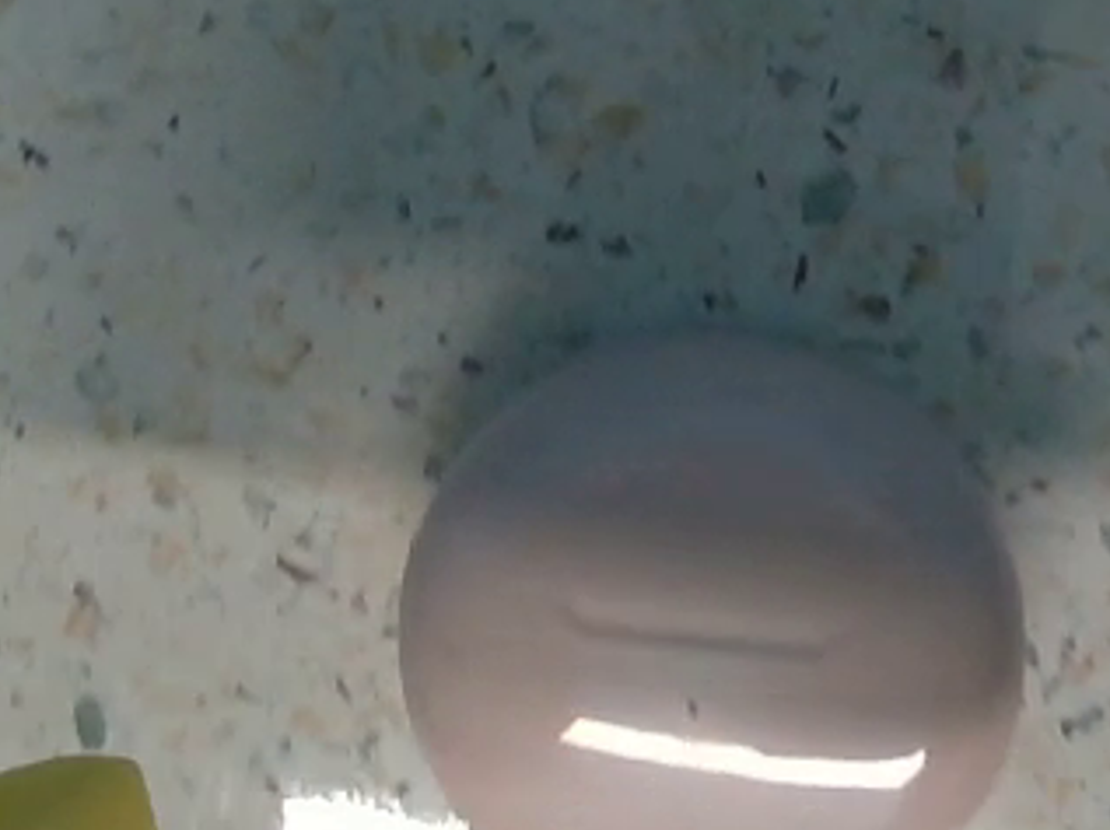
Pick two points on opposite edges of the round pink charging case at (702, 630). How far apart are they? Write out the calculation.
Actual size ≈ 5.2 cm
Edges: (440, 490), (993, 786)
Apparent size = sqrt((993 - 440)^2 + (786 - 490)^2) = 627 px
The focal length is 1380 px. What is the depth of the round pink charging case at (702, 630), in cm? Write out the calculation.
Depth = focal length * actual size / apparent size = 1380 * 5.2 / 627 = 11.4 cm
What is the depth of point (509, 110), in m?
0.115
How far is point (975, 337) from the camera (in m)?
0.115
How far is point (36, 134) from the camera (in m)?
0.119
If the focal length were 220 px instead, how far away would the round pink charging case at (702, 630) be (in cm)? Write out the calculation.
Depth = focal length * actual size / apparent size = 220 * 5.2 / 627 = 1.8 cm
